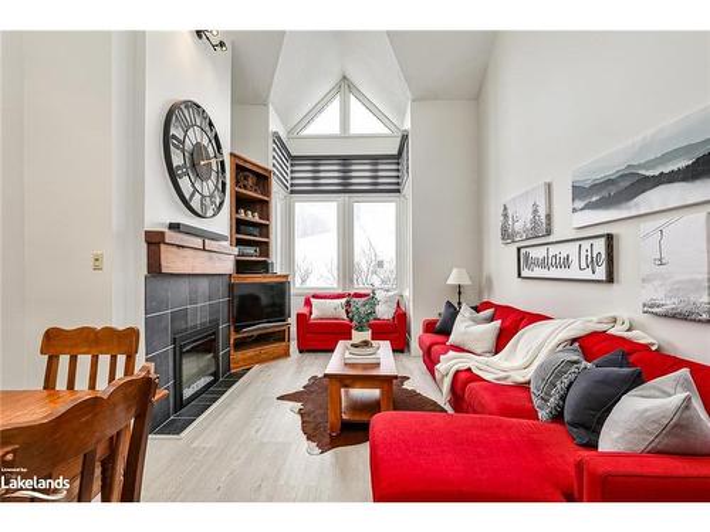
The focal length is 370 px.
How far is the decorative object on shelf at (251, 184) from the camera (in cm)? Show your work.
Opposite edges: (236, 178), (261, 186)
Real size ≈ 32.4 cm
Size in pixels = sqrt((261 - 236)^2 + (186 - 178)^2) = 26 px
Depth = focal length * real size / size in pixels = 370 * 32.4 / 26 = 461.1 cm
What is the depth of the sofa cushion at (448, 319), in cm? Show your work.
Opposite edges: (451, 301), (439, 334)
Real size ≈ 36.8 cm
Size in pixels = sqrt((451 - 439)^2 + (334 - 301)^2) = 35 px
Depth = focal length * real size / size in pixels = 370 * 36.8 / 35 = 389.0 cm
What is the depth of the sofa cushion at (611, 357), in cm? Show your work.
Opposite edges: (591, 362), (629, 358)
Real size ≈ 17.1 cm
Size in pixels = sqrt((629 - 591)^2 + (362 - 358)^2) = 38 px
Depth = focal length * real size / size in pixels = 370 * 17.1 / 38 = 166.5 cm
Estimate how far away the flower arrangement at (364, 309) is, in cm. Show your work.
Opposite edges: (363, 295), (363, 331)
Real size ≈ 30.6 cm
Size in pixels = 331 - 295 = 36 px
Depth = focal length * real size / size in pixels = 370 * 30.6 / 36 = 314.5 cm
